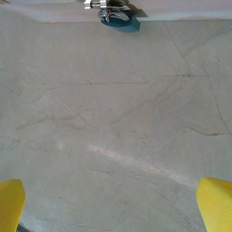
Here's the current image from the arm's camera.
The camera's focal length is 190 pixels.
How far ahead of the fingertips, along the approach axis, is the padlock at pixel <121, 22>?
8.1 cm

